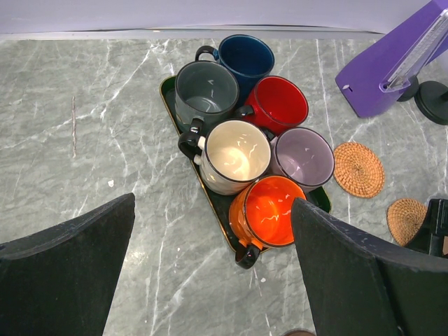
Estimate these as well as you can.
Query: How far ahead, along the approach direction, is the woven coaster near (360, 175) from the gripper fingers?
(A) 11 centimeters
(B) 46 centimeters
(C) 22 centimeters
Result: (C)
Query: fingertips—the orange cup distance?
(A) 7 centimeters
(B) 11 centimeters
(C) 17 centimeters
(D) 27 centimeters
Result: (D)
Query: Which direction, left or right, aligns the end effector with the woven coaster near (360, 175)?
(A) right
(B) left
Result: (A)
Query: If the gripper moves 8 centimeters in the direction it points, is it still short of the black tray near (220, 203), or not?
(A) No
(B) Yes
Result: (B)
